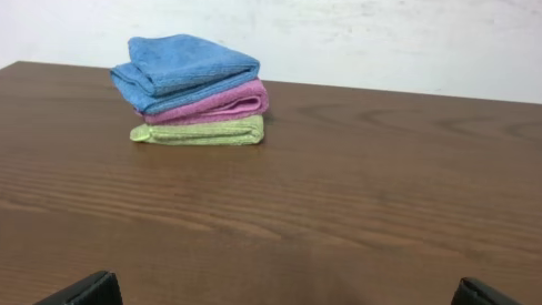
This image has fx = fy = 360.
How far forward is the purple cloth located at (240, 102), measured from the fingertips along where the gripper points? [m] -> 0.37 meters.
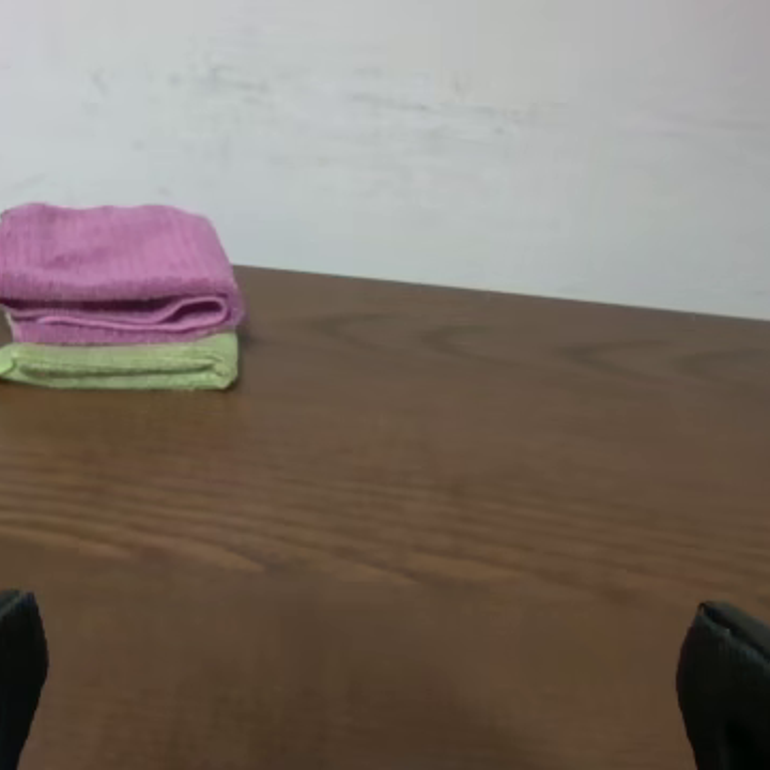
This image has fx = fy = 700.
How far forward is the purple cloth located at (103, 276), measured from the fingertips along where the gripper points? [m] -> 0.34 meters.
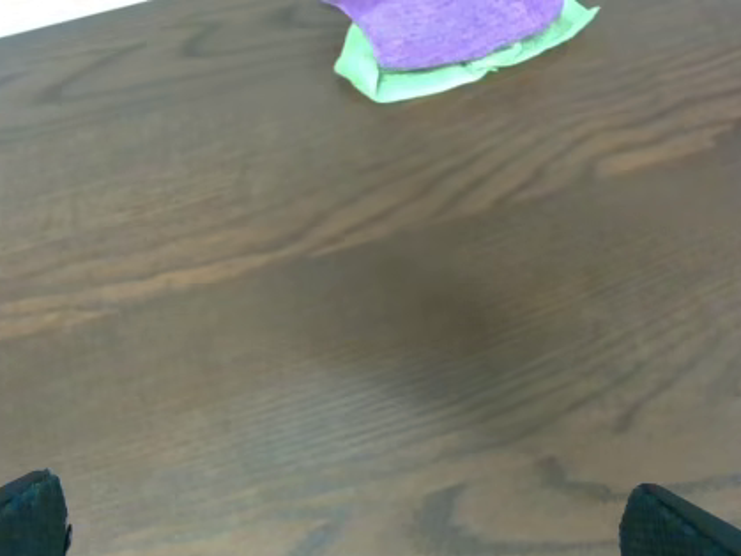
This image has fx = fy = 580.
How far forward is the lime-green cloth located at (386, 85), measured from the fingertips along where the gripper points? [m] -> 0.44 meters.
